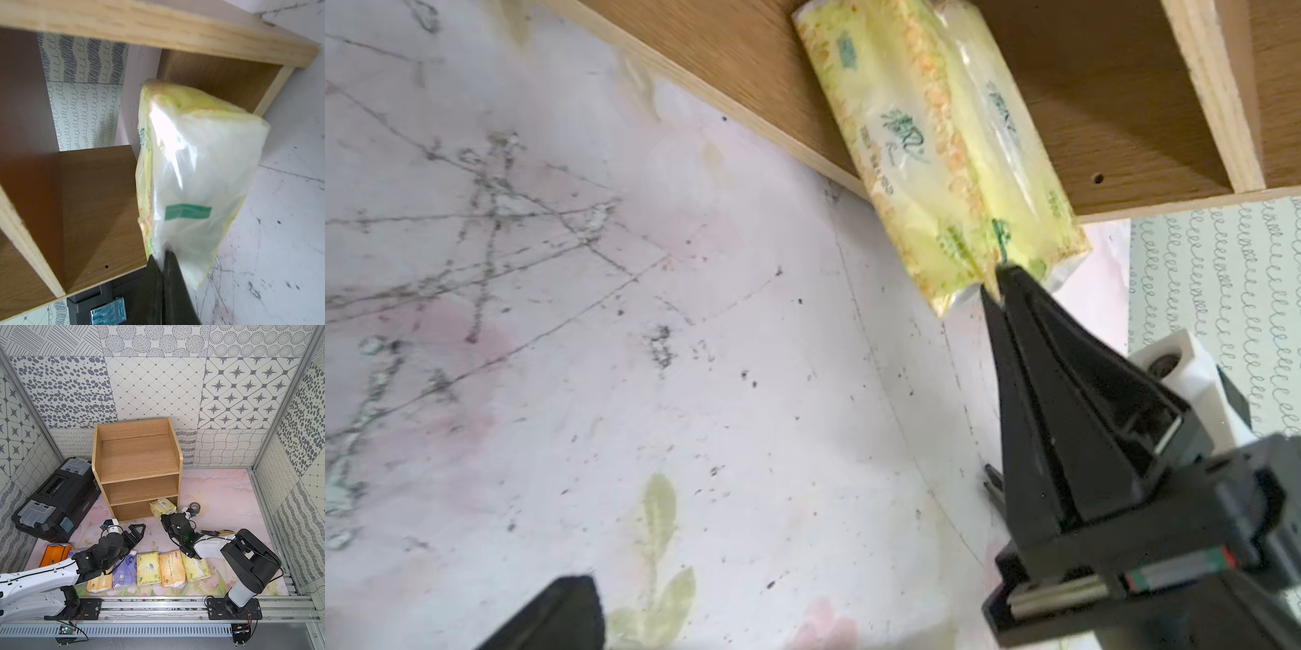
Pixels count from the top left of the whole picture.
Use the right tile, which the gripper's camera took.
Where's the pale green-yellow tissue box at pixel x=933, y=147 relative to the claw, left or right? Reply in plain English.
Pretty sure it's right.
How far should the end effector advance along its axis to be level with the pale green-yellow tissue box at pixel x=933, y=147? Reply in plain English.
159 millimeters along the approach axis.
How much up-down offset separates the pale green-yellow tissue box at pixel x=933, y=147 from the TCP's approach line in the tool frame? Reply in plain English.
A correction of 17 millimeters up.
